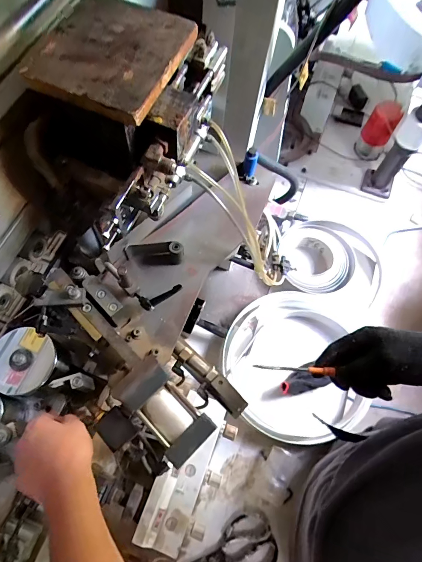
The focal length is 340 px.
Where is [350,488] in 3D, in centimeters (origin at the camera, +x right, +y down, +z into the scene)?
(13.2, 19.7, 32.1)

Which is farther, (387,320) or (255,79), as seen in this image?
(387,320)

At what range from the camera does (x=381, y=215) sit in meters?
1.526

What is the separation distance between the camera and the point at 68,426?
1.387 ft

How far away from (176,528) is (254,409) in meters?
0.302

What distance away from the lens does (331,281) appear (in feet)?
2.974

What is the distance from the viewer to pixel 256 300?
905mm

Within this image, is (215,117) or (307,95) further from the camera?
(307,95)

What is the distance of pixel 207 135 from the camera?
54.1cm

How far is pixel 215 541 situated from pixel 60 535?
1.717ft

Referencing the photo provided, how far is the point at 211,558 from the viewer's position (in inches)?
27.52

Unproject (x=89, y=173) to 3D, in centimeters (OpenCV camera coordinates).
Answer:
(-16.6, -14.6, 46.4)

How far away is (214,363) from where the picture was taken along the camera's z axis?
84.6 centimetres

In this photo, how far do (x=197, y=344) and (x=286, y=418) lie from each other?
286 millimetres

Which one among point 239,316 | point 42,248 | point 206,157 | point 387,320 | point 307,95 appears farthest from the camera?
point 387,320

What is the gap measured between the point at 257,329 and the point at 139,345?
42.9 cm

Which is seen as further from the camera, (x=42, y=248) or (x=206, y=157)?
(x=206, y=157)

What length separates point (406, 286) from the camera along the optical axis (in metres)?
1.513

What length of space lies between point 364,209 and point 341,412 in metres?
0.964

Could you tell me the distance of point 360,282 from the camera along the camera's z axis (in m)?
0.974

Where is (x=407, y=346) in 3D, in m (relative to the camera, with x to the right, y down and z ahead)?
(0.237, 0.079, 0.414)

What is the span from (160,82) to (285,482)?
768mm

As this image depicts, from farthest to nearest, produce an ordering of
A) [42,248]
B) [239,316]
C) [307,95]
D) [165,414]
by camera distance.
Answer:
[307,95], [239,316], [42,248], [165,414]
